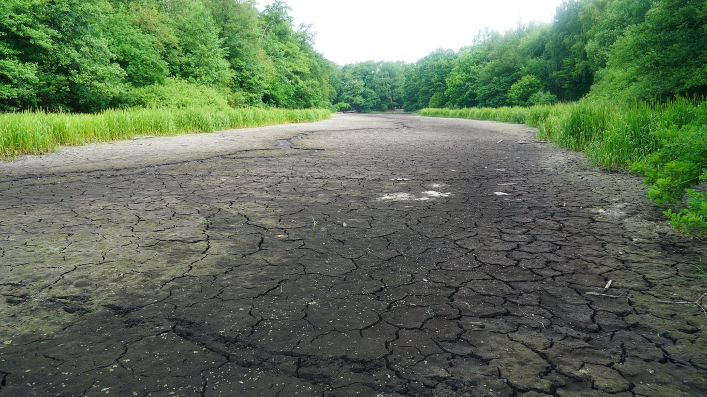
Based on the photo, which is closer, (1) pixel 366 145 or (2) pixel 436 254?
(2) pixel 436 254

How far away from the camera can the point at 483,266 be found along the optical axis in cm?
255

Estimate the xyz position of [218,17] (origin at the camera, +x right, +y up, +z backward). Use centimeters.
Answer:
(-1071, 1437, -3044)

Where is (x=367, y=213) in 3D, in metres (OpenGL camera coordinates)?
(0.14, -0.15, -3.82)

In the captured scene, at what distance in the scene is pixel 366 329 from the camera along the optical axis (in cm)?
182

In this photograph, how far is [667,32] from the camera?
12.4 m

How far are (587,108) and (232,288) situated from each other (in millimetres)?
8893

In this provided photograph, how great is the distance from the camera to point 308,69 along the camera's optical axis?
42.5 m

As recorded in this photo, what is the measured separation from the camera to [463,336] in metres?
1.76

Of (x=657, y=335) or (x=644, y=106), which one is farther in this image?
(x=644, y=106)

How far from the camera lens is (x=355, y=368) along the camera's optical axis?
1.53 m

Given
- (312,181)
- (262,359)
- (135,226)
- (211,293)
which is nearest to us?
(262,359)

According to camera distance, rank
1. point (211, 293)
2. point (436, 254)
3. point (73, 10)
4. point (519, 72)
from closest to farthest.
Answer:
point (211, 293)
point (436, 254)
point (73, 10)
point (519, 72)

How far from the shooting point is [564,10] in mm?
35594

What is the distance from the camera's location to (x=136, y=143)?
9859 mm

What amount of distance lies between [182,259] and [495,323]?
80.8 inches

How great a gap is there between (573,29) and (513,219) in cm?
3941

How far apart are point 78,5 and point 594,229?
19528 mm

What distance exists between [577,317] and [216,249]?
2.36 metres

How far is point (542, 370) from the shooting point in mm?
1521

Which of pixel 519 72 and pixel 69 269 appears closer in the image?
pixel 69 269

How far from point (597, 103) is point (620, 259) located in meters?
9.47

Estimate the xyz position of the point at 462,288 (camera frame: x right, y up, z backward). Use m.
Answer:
(0.64, -0.53, -2.24)
